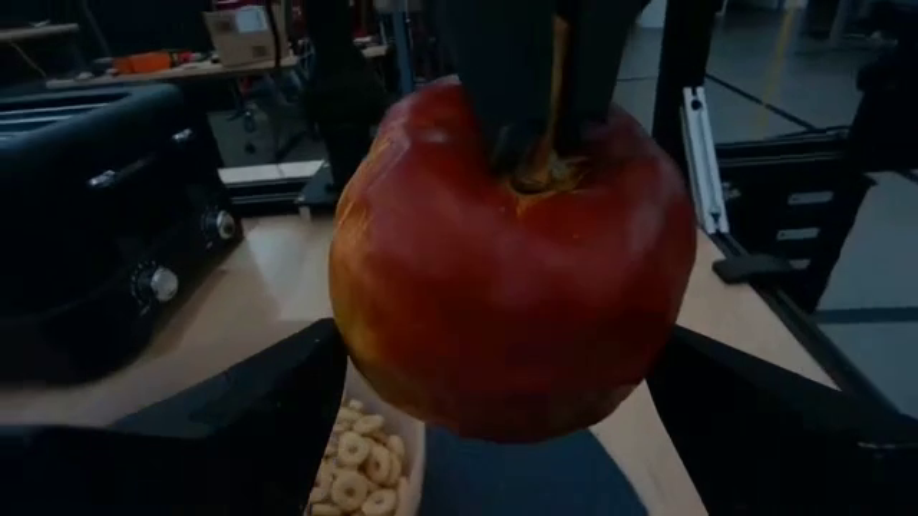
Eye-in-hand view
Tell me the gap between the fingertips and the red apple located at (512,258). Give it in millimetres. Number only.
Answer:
45
